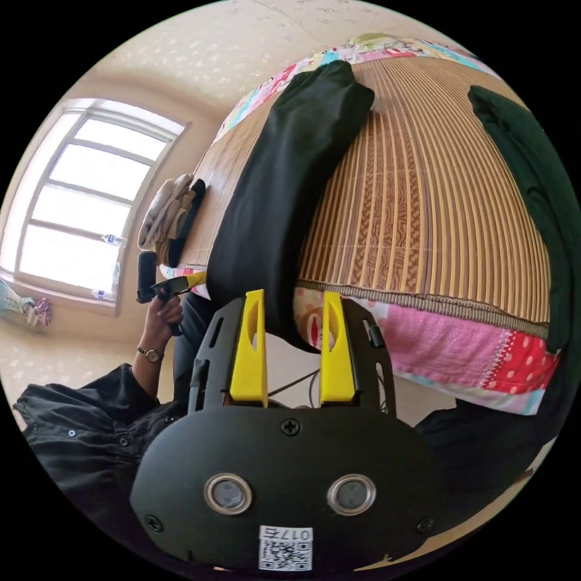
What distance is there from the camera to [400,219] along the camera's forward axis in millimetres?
148

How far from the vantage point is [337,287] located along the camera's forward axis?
18.6 cm

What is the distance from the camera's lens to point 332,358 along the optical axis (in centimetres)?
7.3

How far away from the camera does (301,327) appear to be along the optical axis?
23.0cm

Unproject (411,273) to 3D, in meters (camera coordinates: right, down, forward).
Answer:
(0.115, -0.021, 0.134)

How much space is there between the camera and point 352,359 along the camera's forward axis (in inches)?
2.84

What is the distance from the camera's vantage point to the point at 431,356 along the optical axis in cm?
12.2

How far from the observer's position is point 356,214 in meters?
0.184

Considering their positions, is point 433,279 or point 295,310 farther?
point 295,310

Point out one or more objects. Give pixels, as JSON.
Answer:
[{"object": "window", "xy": [78, 206]}]

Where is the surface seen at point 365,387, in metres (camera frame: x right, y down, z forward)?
(0.032, 0.038, 0.061)

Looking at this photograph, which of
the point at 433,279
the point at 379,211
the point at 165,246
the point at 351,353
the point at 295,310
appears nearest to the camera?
the point at 351,353

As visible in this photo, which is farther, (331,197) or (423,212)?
(331,197)

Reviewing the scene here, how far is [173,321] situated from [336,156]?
1.488 feet

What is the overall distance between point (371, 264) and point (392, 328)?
68 mm

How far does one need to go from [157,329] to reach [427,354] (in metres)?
0.479

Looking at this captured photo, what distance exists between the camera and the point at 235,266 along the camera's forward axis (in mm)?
285

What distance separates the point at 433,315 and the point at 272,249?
0.670 feet
